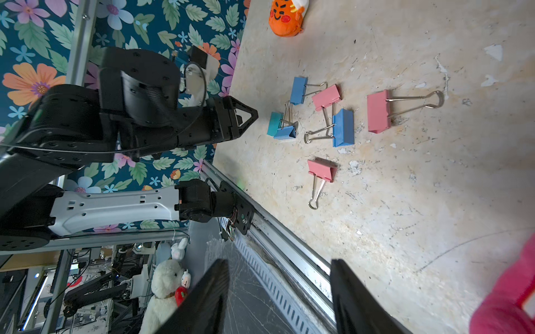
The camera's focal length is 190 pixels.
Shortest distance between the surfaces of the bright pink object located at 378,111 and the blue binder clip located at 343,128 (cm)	2.9 centimetres
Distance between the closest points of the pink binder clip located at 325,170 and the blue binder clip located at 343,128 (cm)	2.7 centimetres
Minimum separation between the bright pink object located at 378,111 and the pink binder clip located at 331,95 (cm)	5.4 centimetres
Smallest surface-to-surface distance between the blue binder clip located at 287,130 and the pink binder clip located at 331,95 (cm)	5.7 centimetres
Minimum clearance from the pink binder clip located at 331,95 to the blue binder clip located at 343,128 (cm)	3.0 centimetres
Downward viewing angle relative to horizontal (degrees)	38 deg
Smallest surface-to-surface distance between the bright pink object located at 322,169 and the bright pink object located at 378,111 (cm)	7.4 centimetres
